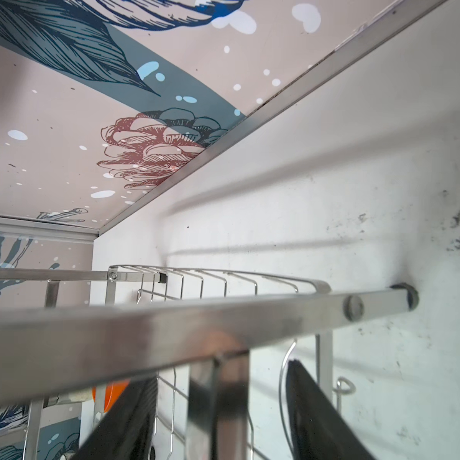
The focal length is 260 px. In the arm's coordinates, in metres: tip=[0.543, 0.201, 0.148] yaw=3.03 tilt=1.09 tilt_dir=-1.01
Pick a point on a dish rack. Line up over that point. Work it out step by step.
Dish rack: at (239, 310)
Where the gripper would land: (364, 343)
Offset right in the picture ≈ 0.026 m, after correcting for the viewing angle (in raw pixels, the point is left of the landing spot)
Offset up in the picture ≈ 0.020 m
Picture right, in the arm's axes = (cos(yaw), sin(yaw)) = (cos(3.03), sin(3.03)) = (-0.994, 0.111)
Picture up, in the arm's axes = (-sin(yaw), cos(yaw)) = (-0.111, -0.994)
Move = offset right · picture right + offset up · picture up = 0.026 · (-0.994, 0.111) + 0.020 · (-0.111, -0.994) = (-0.028, -0.017) m
Target = tip + move = (0.543, 0.201) + (-0.028, -0.017) = (0.515, 0.184) m
Length of the move = √((-0.028)² + (-0.017)²) = 0.033 m
Already lined up (within 0.02 m)? 0.033 ≥ 0.02, so no
